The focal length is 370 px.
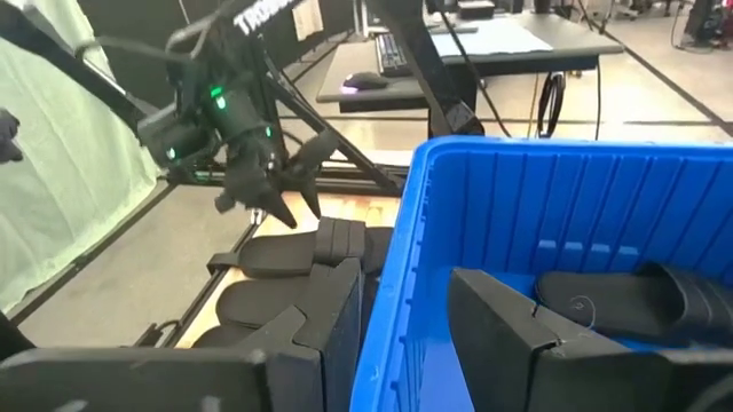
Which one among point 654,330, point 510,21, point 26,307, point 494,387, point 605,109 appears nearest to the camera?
point 494,387

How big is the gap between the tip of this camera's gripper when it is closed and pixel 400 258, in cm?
18.9

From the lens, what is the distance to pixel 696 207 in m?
0.417

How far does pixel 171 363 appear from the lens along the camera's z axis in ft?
0.115

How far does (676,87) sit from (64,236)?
443.3 cm

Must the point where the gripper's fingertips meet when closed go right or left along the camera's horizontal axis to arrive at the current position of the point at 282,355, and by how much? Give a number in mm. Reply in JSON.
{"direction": "left", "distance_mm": 20}

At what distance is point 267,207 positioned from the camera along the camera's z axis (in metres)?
0.503

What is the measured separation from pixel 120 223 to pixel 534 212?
2399 mm

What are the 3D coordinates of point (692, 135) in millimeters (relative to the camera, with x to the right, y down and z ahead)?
(2143, -475, 2423)

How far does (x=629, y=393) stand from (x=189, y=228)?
229.2 cm

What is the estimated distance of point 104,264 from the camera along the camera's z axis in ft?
6.241

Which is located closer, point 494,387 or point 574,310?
point 494,387

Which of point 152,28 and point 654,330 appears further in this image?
point 152,28

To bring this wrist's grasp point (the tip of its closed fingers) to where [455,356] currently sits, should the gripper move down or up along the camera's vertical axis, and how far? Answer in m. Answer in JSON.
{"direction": "down", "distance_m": 0.157}

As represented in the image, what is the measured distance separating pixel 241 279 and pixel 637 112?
320.7 cm

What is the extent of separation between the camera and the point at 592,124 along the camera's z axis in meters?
2.672

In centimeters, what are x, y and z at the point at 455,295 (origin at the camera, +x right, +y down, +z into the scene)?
(2.2, 2.3, 9.5)

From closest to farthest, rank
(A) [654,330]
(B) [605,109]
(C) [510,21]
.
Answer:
(A) [654,330] → (C) [510,21] → (B) [605,109]

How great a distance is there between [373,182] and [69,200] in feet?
6.620

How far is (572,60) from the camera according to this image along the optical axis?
894 mm

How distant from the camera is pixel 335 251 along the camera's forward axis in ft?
1.714

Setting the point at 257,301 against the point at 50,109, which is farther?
the point at 50,109

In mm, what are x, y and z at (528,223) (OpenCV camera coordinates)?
(208, 21, 478)

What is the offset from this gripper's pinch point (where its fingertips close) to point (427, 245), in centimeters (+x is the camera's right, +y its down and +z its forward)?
(5.0, 2.0, 26.5)

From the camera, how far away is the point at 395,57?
3.735 feet

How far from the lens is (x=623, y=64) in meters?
3.590

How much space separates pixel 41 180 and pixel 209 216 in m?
0.793
